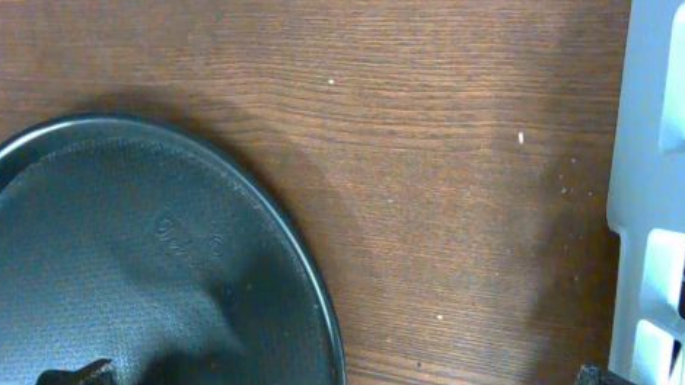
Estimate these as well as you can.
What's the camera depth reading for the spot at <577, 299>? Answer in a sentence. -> Judging by eye, the spot at <577, 299> is 269 millimeters from the camera.
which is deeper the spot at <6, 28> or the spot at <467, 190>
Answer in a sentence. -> When the spot at <6, 28> and the spot at <467, 190> are compared by camera distance, the farther is the spot at <6, 28>.
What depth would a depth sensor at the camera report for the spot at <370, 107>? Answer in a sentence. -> From the viewpoint of this photo, the spot at <370, 107> is 303 millimeters away.
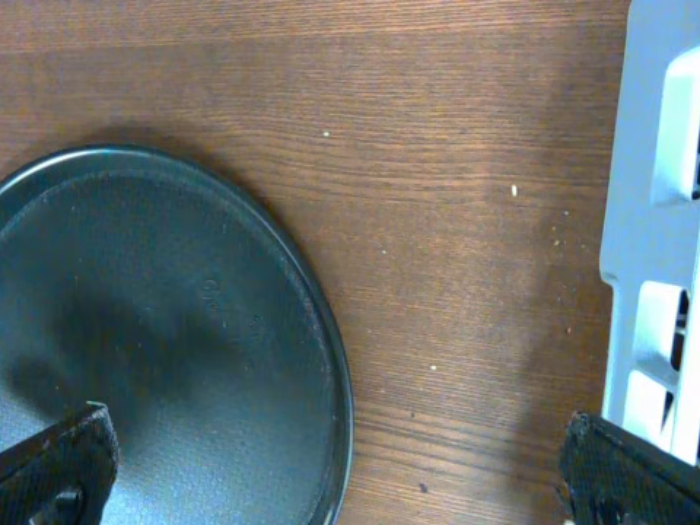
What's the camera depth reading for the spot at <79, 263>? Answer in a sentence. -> Judging by eye, the spot at <79, 263> is 354 millimeters from the camera.
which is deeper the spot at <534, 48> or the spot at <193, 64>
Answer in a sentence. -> When the spot at <534, 48> and the spot at <193, 64> are compared by camera distance, the farther is the spot at <193, 64>.
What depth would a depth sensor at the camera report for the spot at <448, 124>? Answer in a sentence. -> From the viewpoint of this photo, the spot at <448, 124> is 290 millimeters away.
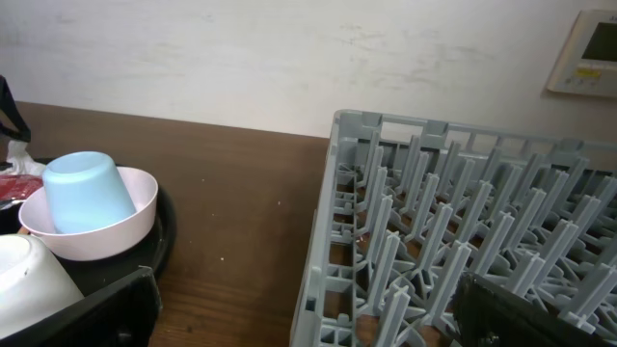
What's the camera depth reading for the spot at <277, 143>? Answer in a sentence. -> Judging by eye, the spot at <277, 143> is 589 millimeters from the camera.
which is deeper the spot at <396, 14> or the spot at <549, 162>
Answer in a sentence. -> When the spot at <396, 14> and the spot at <549, 162> are compared by camera distance, the farther is the spot at <396, 14>.
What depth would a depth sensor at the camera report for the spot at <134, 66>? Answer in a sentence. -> From the viewpoint of this photo, the spot at <134, 66> is 599 millimeters away.
